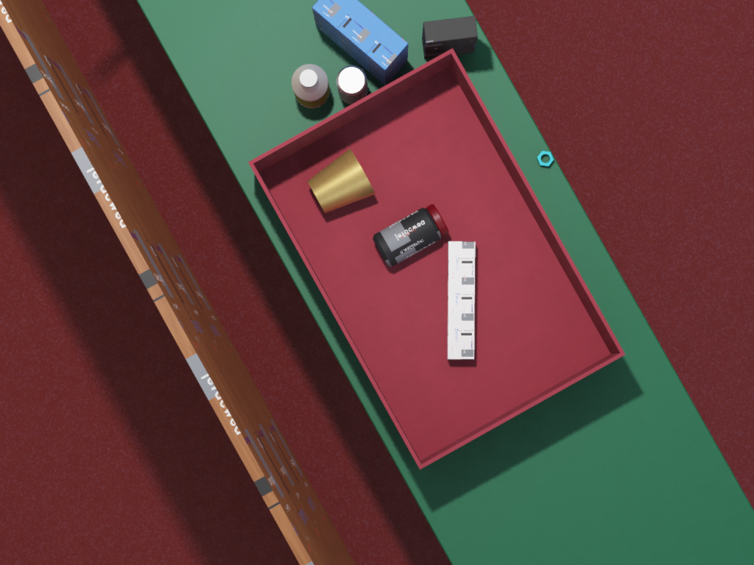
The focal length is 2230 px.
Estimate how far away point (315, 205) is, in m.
3.97
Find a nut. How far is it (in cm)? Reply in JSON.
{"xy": [549, 156], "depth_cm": 395.8}
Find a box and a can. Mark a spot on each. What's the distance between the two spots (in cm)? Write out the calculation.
Box: at (449, 36), depth ≈ 378.6 cm
Can: at (352, 84), depth ≈ 384.6 cm
Difference in the image plane ≈ 18.2 cm
Depth difference = 384.6 - 378.6 = 6.0 cm
Distance = √(difference in the image plane² + depth difference²) = √(18.2² + 6.0²) = 19.2 cm
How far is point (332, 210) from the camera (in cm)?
391.9
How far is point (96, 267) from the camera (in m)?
4.68
